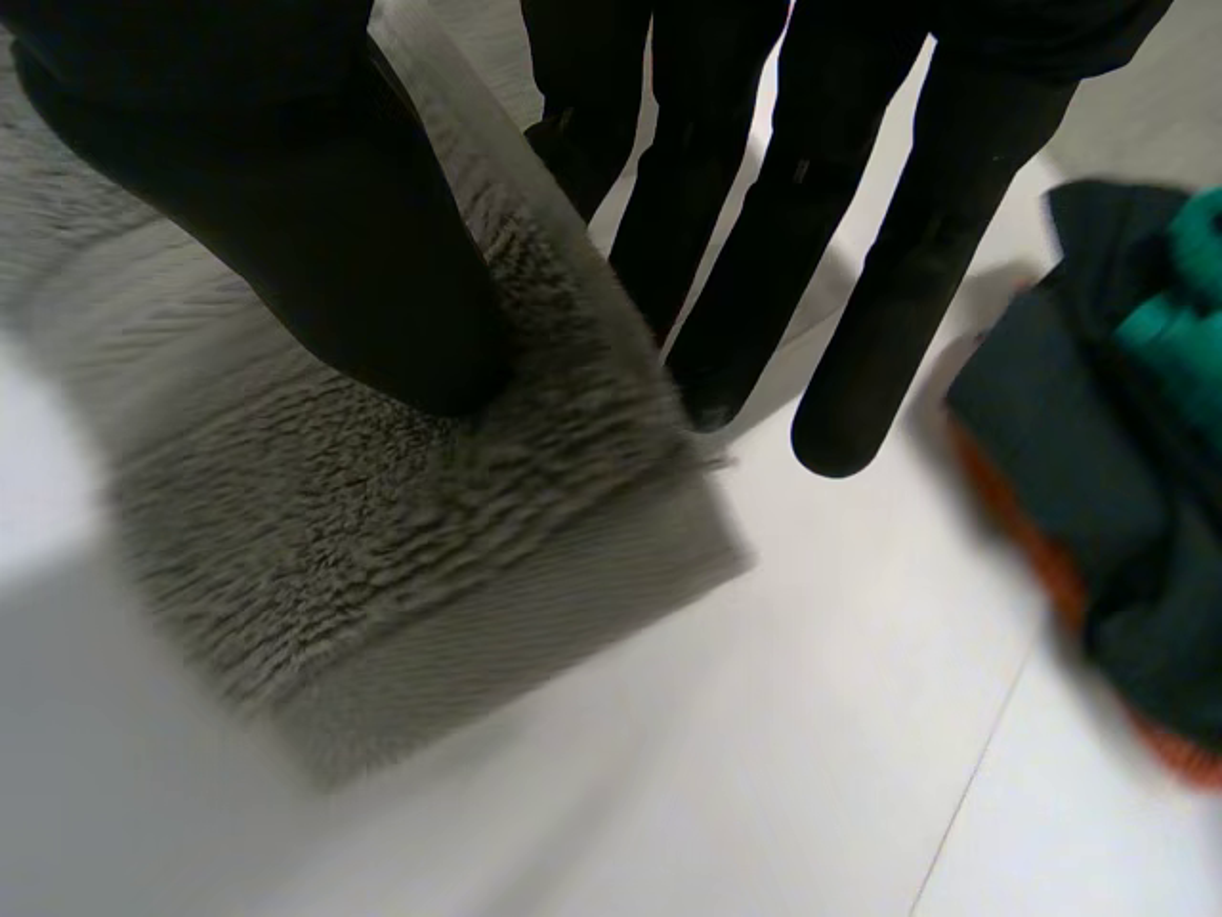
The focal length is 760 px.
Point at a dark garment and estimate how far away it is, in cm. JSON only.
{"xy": [1110, 476], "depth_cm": 26.3}
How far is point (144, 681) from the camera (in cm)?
14.4
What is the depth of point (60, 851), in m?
0.13
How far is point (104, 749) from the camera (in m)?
0.14
